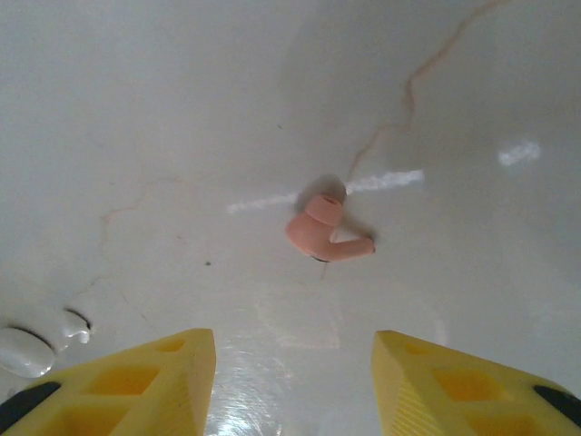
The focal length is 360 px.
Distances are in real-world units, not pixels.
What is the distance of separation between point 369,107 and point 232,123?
0.143 feet

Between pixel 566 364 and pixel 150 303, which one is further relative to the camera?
pixel 150 303

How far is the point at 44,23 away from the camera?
110 mm

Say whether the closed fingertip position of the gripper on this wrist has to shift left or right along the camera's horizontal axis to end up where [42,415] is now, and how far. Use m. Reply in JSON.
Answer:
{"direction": "left", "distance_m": 0.039}

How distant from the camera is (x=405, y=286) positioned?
0.472 ft

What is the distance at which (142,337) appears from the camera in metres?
0.232

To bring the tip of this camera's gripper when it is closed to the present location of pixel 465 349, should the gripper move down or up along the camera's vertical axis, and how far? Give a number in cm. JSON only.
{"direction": "down", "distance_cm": 2.5}

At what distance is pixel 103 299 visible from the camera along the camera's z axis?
0.212 metres

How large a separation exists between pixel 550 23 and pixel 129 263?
18.6cm

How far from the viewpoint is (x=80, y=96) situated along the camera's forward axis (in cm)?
12.4

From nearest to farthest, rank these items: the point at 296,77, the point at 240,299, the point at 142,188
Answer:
the point at 296,77 → the point at 142,188 → the point at 240,299

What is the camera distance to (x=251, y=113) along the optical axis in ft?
0.368

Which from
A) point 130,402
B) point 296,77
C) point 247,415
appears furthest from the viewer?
point 247,415

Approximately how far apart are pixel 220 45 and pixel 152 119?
38 mm

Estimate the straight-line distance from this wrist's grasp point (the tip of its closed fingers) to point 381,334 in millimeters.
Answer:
23

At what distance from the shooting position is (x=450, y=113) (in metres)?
0.098

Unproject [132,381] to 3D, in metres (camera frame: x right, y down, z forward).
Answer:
(-0.032, 0.033, 0.072)

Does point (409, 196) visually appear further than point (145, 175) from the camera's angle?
No

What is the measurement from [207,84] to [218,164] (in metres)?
0.029

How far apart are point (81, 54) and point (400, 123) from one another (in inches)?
4.05

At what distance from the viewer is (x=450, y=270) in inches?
5.21

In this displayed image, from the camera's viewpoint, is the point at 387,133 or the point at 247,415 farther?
the point at 247,415

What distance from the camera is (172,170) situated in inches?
5.32

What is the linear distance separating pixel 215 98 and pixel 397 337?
87mm

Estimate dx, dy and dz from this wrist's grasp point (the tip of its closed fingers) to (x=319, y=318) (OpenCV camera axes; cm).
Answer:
(1.3, 1.5, 7.8)

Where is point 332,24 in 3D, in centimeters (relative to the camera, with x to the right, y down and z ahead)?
(1.1, -5.0, 9.1)

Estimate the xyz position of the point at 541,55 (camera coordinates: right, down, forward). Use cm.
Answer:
(6.0, -3.9, 8.4)
